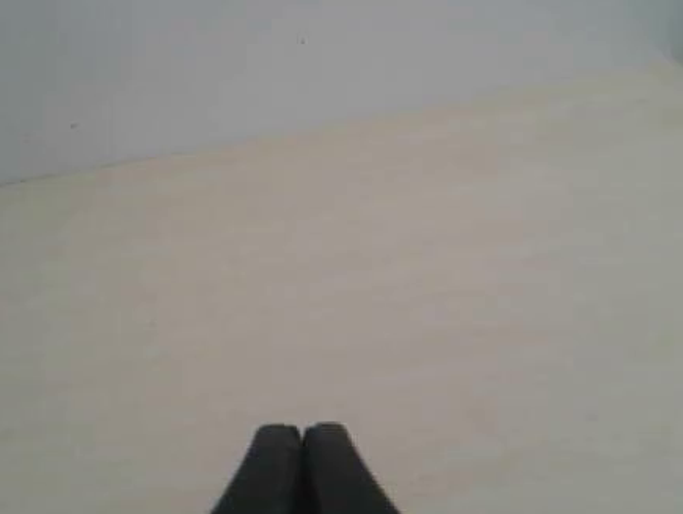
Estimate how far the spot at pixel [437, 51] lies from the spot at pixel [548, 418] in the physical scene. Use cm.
41.8
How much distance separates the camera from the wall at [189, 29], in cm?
65.1
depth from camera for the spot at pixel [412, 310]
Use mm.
456
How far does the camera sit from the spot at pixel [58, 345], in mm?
464
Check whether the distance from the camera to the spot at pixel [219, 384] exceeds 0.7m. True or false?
False
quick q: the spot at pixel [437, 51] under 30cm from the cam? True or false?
False
